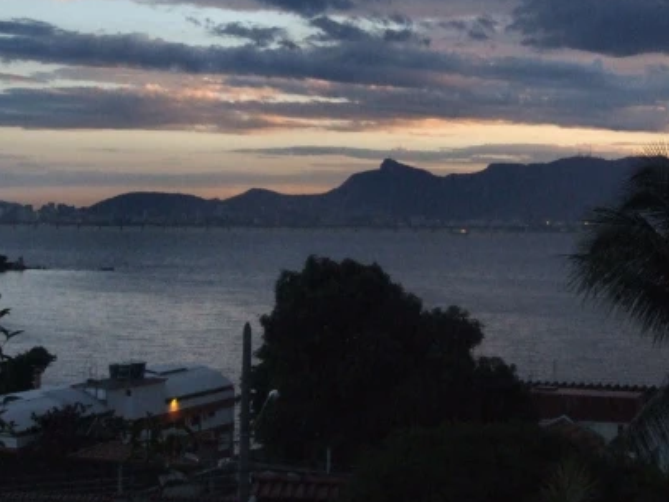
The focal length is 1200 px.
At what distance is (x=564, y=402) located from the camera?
3617cm

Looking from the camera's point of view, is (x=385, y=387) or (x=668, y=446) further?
(x=385, y=387)

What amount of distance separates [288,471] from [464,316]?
40.2 ft

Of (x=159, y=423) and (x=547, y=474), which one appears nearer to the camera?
(x=159, y=423)

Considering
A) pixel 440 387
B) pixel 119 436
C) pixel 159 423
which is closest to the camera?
pixel 159 423

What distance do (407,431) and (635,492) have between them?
224 centimetres

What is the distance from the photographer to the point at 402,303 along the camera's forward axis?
33.1m

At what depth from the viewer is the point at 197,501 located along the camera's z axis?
16.2 m

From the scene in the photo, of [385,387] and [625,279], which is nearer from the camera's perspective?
[625,279]

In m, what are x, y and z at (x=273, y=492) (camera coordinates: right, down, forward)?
(-0.64, 2.53, 12.76)

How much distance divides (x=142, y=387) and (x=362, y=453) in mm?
31470

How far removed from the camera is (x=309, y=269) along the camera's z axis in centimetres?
3390

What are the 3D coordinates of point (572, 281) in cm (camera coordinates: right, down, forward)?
(236, 30, 1189)

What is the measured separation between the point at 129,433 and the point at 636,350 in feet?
227

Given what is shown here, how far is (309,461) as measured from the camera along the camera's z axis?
1225 inches

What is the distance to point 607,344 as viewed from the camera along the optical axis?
74.4 m

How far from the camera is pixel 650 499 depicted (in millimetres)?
8777

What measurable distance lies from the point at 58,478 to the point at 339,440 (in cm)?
817

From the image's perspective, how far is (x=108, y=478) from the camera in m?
23.9

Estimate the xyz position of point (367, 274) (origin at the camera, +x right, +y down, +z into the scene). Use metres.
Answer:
(0.93, 0.67, 33.73)

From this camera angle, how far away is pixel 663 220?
11469 mm

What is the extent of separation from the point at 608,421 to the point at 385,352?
322 inches

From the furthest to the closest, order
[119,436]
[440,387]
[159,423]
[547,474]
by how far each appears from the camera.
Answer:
[440,387], [547,474], [119,436], [159,423]
